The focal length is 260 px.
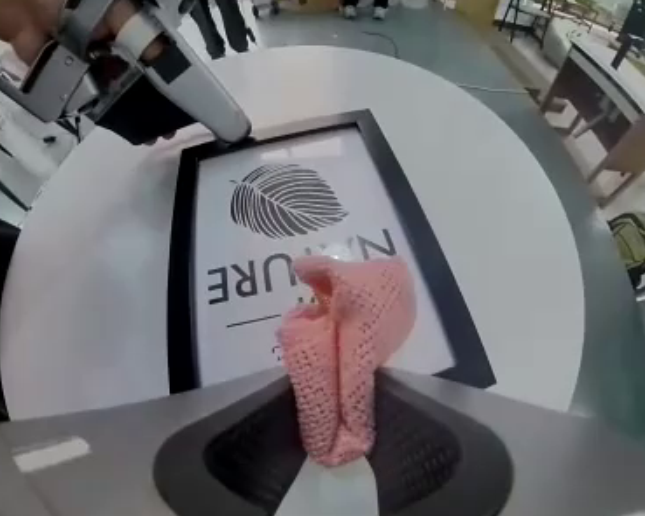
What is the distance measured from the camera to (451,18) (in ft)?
5.903

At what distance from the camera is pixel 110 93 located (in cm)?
14.9

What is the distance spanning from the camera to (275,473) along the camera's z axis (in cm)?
8.0

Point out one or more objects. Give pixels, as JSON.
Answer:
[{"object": "bunched pink mesh cloth", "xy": [341, 331]}]

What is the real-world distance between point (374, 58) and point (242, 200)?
0.236 meters

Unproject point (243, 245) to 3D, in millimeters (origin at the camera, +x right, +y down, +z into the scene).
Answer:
(-48, -7, 157)

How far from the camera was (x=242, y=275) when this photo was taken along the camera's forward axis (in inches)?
5.90

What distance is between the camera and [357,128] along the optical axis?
19.1 cm

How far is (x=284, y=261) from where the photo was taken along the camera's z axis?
0.496 ft

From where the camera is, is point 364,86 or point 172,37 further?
point 364,86

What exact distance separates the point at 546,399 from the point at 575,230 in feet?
3.969

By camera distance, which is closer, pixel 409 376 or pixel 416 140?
pixel 409 376

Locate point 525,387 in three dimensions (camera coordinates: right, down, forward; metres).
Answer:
(0.108, 0.072, 0.115)

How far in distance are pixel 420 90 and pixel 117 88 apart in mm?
267

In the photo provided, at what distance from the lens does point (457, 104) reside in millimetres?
211

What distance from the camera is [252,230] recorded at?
16.1 centimetres

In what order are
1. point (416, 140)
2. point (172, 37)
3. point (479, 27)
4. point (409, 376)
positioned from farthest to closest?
point (479, 27) > point (416, 140) > point (172, 37) > point (409, 376)

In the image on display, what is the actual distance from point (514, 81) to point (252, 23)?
2.408m
